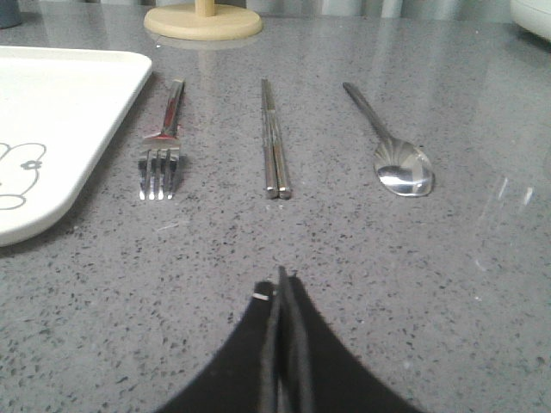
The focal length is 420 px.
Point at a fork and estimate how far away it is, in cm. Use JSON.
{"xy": [159, 152], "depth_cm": 25.1}
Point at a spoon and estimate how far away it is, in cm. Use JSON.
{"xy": [402, 167], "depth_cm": 27.3}
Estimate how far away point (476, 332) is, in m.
0.171
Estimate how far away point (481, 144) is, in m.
0.309
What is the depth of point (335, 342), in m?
0.081
